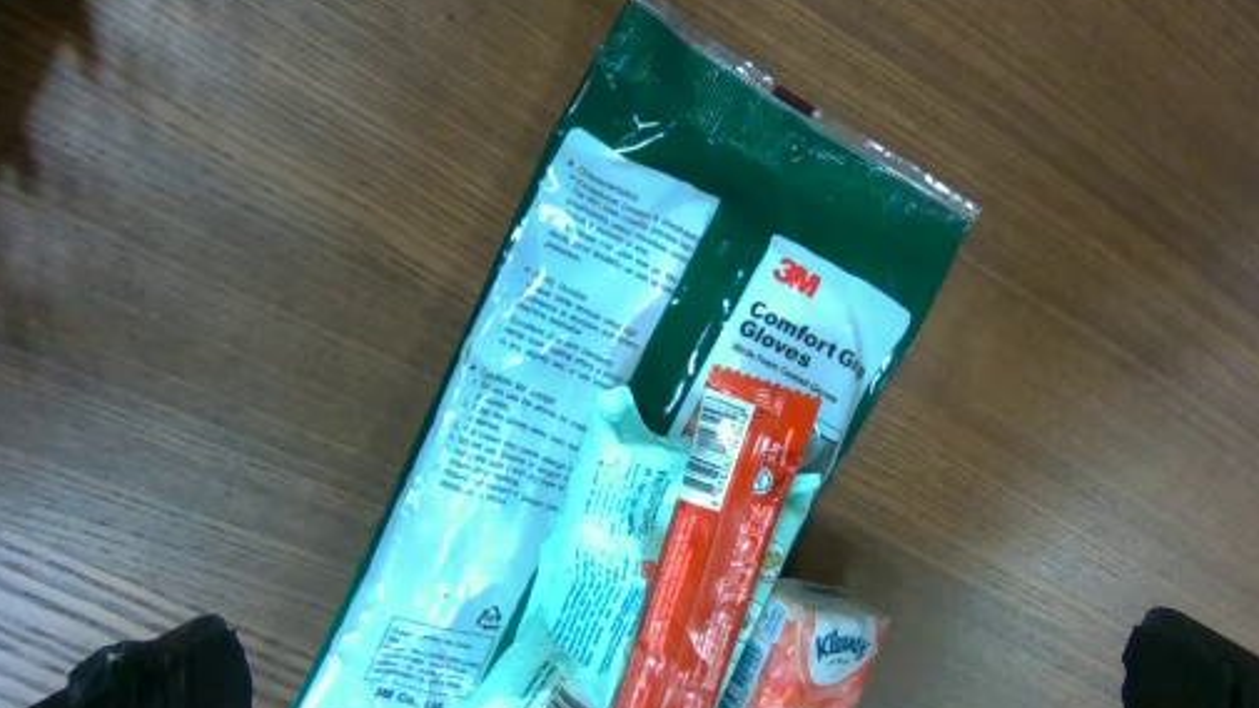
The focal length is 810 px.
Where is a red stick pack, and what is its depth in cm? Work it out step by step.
Location: (756, 415)
Endpoints: (658, 567), (748, 597)
Apparent span = √((748 − 658)² + (597 − 567)²) = 95 px
Actual span ≈ 2.7 cm
Depth = focal length × actual span / apparent span = 810 × 2.7 / 95 = 23.0 cm
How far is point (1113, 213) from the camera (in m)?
0.310
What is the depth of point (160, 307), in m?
0.232
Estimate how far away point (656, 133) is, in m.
0.247
